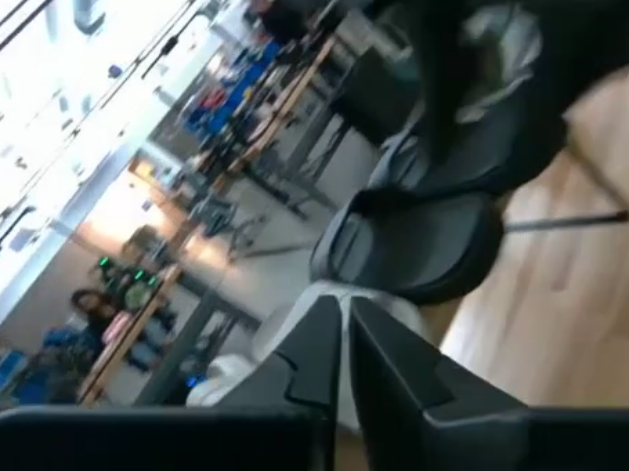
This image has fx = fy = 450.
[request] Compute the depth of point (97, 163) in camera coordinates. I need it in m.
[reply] 4.109
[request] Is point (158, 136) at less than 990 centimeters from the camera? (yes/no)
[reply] Yes.
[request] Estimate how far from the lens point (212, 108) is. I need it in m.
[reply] 4.268
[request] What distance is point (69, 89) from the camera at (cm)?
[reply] 403.5
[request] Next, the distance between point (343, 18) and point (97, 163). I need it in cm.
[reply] 271.7
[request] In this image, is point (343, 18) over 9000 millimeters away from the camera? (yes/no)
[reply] No.
